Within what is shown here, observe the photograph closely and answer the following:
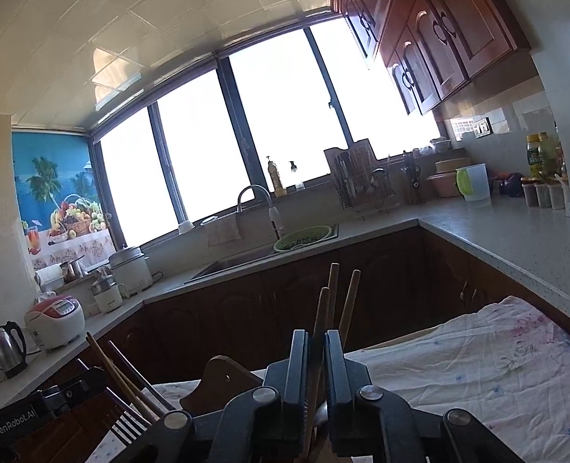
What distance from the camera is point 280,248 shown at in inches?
56.01

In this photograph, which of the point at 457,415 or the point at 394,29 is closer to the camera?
the point at 457,415

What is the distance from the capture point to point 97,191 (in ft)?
6.850

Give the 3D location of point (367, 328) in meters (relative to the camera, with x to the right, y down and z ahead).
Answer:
(0.370, 0.431, 1.199)

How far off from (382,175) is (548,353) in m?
1.281

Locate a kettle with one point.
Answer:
(9, 350)

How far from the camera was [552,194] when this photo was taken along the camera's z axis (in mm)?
556

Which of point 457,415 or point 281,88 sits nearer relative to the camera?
point 457,415

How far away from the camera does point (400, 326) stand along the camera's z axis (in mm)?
1165

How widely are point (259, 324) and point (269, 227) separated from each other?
64.9cm

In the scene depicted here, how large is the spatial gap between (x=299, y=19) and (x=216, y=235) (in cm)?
166.3

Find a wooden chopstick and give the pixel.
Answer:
[319,318]

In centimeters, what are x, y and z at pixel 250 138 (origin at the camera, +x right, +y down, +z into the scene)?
(-24.8, -64.5, 191.3)

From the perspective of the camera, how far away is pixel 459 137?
148.7cm

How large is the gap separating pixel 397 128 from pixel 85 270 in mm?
2305

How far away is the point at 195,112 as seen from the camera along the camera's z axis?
197.6 cm

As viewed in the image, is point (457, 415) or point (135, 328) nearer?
point (457, 415)

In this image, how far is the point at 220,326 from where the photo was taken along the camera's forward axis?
1334 millimetres

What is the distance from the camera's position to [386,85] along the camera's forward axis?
1.640 m
